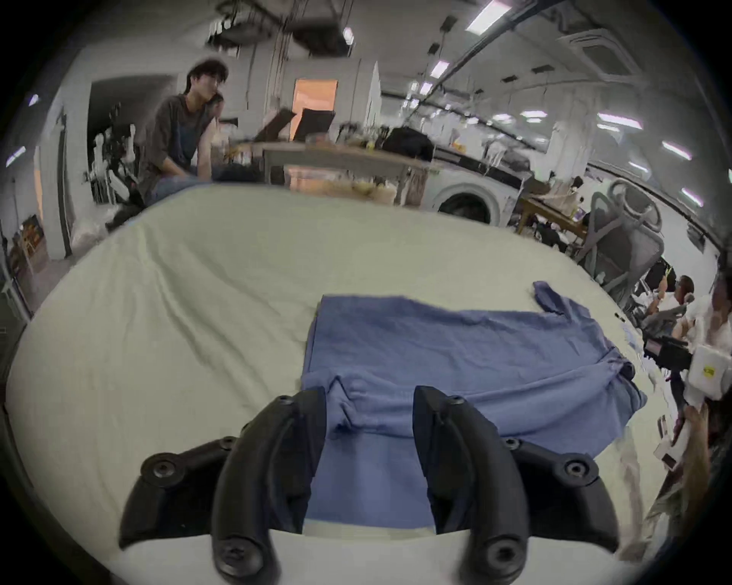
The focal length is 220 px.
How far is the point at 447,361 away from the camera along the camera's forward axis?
0.772 feet

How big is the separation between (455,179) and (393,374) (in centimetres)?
114.9

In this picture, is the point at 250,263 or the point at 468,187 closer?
the point at 250,263

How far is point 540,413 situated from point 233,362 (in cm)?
36.1

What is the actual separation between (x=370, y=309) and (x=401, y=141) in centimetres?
98.1

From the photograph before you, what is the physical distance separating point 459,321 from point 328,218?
0.421 m

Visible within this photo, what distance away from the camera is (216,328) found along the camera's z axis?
0.715 ft

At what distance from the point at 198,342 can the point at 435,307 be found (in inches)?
12.21

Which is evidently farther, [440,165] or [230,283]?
[440,165]

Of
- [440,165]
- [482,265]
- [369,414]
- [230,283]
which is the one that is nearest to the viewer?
[369,414]

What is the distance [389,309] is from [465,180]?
108.5 centimetres

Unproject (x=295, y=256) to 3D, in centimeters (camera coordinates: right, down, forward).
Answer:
(-12.6, -6.6, 37.0)

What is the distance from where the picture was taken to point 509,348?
0.862 feet

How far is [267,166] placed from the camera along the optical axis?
999 millimetres

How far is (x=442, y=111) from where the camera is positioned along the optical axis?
5.296 meters

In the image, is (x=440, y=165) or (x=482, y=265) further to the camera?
(x=440, y=165)

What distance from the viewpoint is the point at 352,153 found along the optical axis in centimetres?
78.3

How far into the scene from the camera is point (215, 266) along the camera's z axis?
305 mm

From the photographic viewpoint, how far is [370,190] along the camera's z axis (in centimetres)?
142.6

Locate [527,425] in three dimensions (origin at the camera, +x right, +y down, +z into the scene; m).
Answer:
(0.185, 0.152, 0.172)

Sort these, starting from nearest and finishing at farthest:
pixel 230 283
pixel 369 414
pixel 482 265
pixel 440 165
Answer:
pixel 369 414
pixel 230 283
pixel 482 265
pixel 440 165

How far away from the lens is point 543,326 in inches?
12.13

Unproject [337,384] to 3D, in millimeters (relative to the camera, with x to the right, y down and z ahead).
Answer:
(-27, 87, 194)
